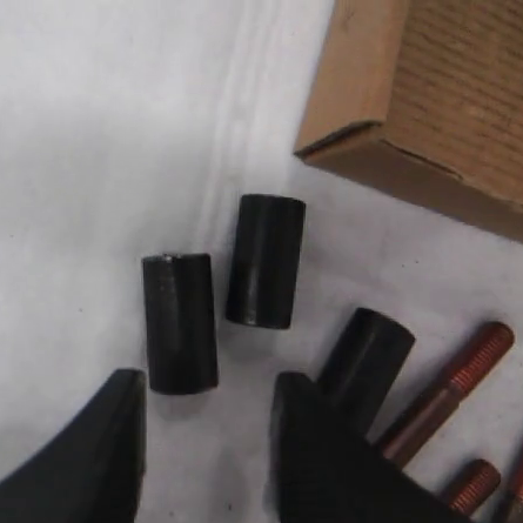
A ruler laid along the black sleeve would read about thirty-four millimetres.
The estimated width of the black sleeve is seventeen millimetres.
